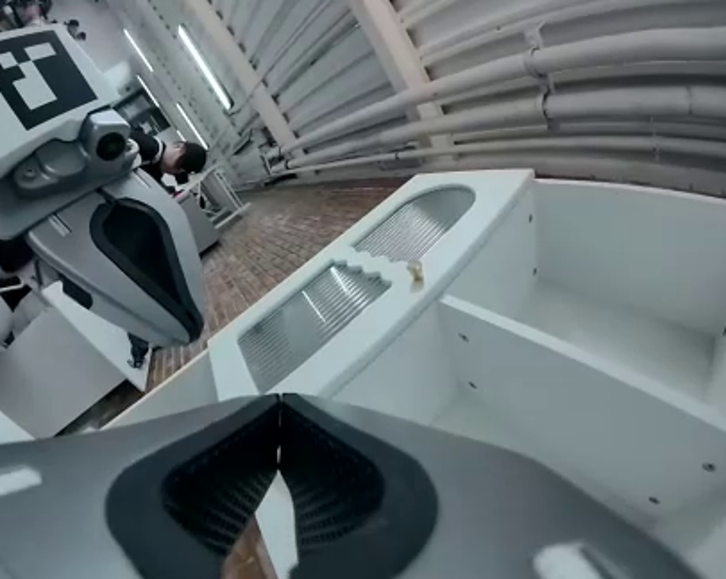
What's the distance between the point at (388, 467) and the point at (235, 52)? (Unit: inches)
Somewhere around 145.8 in.
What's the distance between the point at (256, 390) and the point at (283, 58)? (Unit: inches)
Somewhere around 114.1 in.
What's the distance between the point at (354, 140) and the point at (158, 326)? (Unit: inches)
Somewhere around 75.6 in.
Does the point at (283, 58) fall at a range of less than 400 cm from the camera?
Yes
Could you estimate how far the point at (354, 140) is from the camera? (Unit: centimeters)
Close to 172.5 cm.
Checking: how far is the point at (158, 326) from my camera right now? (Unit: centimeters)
I'd estimate 11.4 cm.
